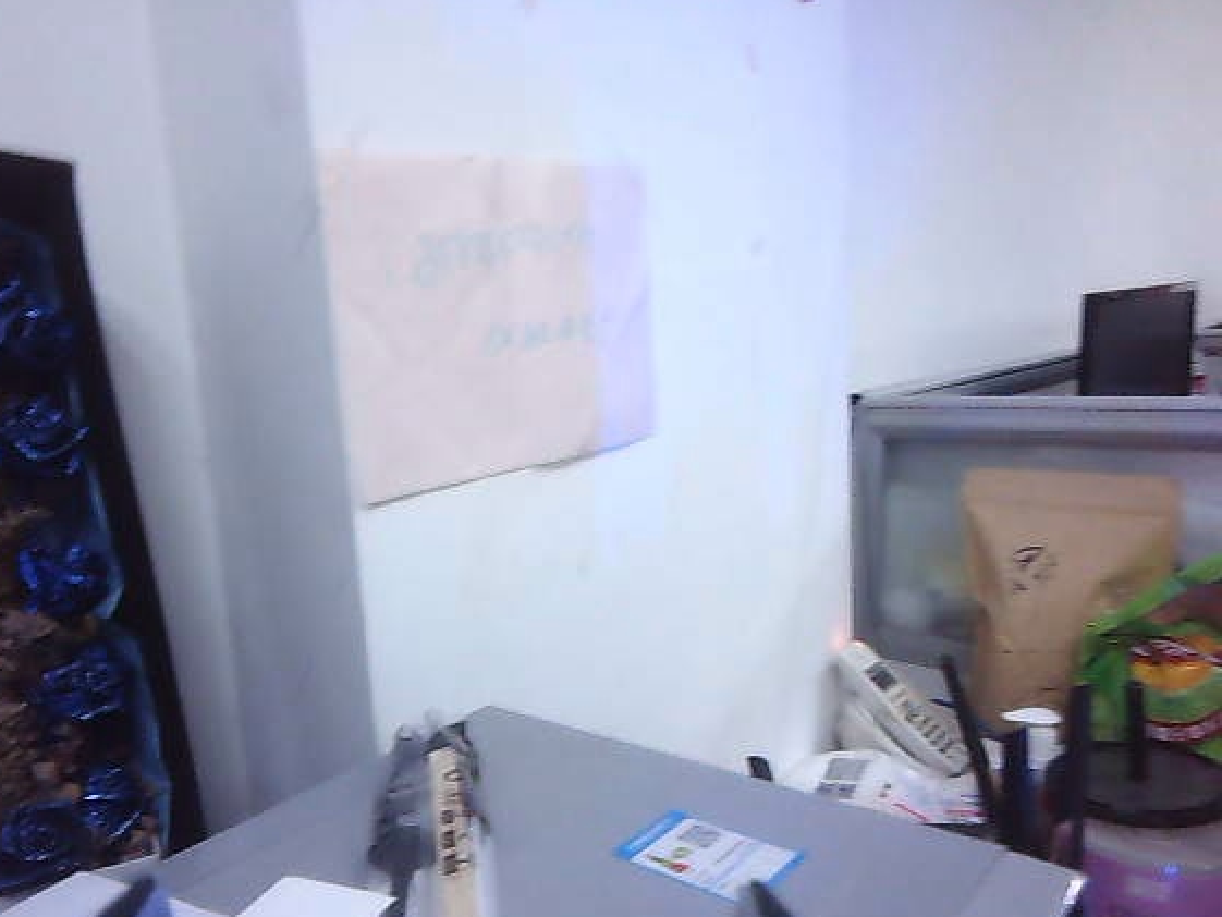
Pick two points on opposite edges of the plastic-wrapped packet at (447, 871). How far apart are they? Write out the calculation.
Actual size ≈ 5.1 cm
Opposite edges: (368, 873), (492, 870)
Size in the image = √((492 - 368)² + (873 - 870)²) = 124 px
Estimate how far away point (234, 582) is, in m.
0.736
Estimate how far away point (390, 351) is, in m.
0.617
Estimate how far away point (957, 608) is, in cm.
116.2
